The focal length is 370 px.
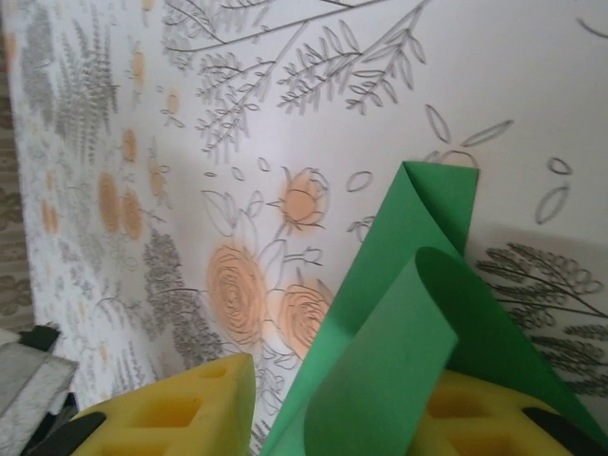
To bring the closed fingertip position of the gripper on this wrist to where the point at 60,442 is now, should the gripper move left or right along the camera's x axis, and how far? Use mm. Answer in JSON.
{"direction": "left", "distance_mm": 38}

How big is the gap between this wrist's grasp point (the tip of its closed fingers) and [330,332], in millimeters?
15

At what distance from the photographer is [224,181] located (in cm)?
14.2

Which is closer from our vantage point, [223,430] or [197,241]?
[223,430]

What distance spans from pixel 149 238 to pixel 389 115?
15.7cm

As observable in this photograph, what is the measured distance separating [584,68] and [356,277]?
64 mm

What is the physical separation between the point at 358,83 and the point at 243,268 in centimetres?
7.8

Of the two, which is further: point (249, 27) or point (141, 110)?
point (141, 110)

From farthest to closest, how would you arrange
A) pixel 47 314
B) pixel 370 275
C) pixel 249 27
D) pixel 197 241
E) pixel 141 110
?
pixel 47 314 > pixel 141 110 > pixel 197 241 > pixel 249 27 > pixel 370 275

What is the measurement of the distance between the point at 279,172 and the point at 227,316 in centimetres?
6.8

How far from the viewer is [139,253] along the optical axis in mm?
213

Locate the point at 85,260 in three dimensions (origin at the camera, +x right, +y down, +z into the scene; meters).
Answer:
(-0.182, 0.027, 0.302)

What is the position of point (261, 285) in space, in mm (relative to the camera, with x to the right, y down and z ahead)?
(-16, 21, 132)

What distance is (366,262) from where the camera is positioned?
96 mm

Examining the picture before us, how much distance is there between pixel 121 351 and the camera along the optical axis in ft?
0.860

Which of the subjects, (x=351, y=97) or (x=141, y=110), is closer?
(x=351, y=97)

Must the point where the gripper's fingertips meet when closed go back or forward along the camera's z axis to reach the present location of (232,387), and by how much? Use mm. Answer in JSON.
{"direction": "back", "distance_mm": 22}

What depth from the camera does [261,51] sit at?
0.118 meters

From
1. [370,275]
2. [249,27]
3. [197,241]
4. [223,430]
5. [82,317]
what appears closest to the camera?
[223,430]

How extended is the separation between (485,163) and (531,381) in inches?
1.69

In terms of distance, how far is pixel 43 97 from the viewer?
0.343 metres

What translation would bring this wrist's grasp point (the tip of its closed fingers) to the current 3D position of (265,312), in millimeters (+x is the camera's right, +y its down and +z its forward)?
(-16, -5, 40)

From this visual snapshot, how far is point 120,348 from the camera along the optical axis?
0.856 feet

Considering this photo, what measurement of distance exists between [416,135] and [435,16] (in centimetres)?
2.5

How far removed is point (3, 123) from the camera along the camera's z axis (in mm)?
539

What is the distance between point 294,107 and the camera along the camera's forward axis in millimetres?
111

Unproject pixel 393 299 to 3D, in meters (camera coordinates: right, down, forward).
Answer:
(0.016, 0.013, 0.067)
